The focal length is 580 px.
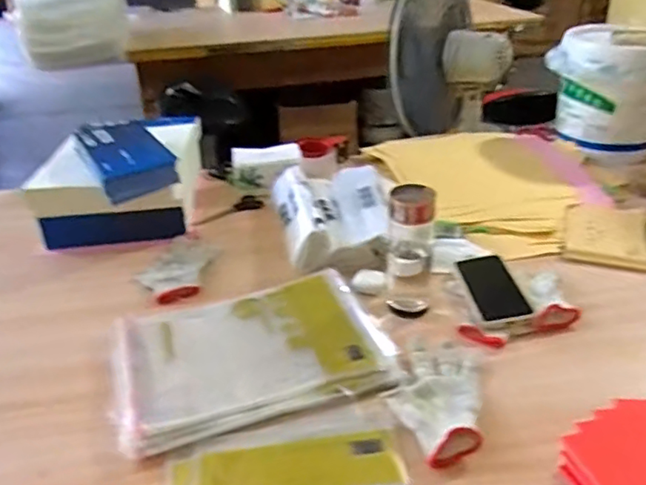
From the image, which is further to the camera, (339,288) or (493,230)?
(493,230)

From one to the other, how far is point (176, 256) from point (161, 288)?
8.6cm

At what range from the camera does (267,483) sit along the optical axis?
1.995 ft

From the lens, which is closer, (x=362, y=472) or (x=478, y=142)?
(x=362, y=472)

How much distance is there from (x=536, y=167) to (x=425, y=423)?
73.1 cm

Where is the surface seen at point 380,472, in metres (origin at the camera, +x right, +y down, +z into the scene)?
(0.061, 0.244, 0.620)

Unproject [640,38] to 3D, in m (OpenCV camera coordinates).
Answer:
(0.679, -0.435, 1.247)

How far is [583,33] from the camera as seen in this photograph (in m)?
1.305

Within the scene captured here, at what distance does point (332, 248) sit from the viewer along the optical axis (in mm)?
944

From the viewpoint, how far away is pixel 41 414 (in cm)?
69.7

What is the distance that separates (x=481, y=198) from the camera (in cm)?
113.5

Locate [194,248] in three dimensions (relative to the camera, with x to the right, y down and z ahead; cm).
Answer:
(-22.4, 1.0, 101.6)

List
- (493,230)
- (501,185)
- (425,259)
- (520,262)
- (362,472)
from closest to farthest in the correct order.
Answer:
(362,472)
(425,259)
(520,262)
(493,230)
(501,185)

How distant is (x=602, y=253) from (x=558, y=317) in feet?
0.745

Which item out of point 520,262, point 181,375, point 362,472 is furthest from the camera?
point 520,262

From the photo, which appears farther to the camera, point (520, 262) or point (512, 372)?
point (520, 262)

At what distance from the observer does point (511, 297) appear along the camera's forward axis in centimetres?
84.4

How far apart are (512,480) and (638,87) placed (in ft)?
3.066

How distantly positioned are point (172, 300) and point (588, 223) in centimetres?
73.9

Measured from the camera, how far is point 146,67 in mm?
2276

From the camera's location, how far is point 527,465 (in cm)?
62.1

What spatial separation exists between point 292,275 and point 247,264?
0.269 feet

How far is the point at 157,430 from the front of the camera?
2.156 feet
